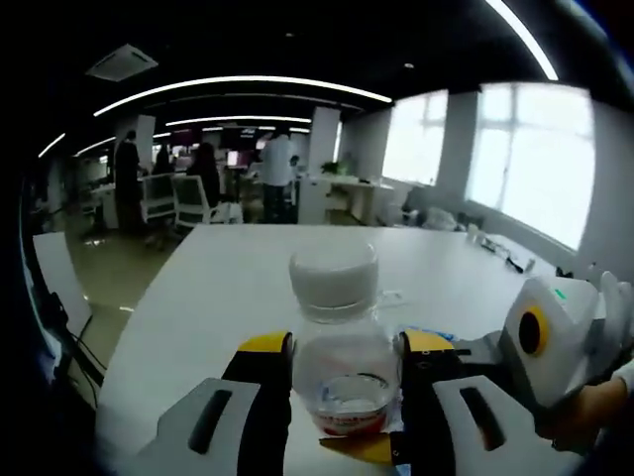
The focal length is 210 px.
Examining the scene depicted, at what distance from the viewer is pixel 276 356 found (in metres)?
0.082

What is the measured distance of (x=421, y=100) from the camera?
9.813 ft

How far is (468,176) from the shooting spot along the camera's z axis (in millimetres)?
2360

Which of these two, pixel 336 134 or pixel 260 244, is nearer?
pixel 260 244

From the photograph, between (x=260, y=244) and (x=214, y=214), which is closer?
(x=260, y=244)

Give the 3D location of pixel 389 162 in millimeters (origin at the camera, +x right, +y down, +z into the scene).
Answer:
(1093, -1712, 4047)

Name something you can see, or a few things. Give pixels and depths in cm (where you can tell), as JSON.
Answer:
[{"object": "white cap", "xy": [336, 277]}, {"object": "large white table", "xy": [228, 288], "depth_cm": 48.1}]

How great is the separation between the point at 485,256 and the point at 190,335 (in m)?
1.298

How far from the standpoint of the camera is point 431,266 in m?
0.765

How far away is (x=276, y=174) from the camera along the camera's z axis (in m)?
2.363

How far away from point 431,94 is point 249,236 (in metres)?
3.826

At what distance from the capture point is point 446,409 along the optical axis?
42mm

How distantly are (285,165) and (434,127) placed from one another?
249.2 centimetres

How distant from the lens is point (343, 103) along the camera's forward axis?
4.305 metres

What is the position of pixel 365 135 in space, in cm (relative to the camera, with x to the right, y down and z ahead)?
(72.1, -282.4, 490.0)

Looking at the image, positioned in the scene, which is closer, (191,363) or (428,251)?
(191,363)

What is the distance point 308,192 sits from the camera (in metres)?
2.984

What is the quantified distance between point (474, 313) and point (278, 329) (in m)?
0.528
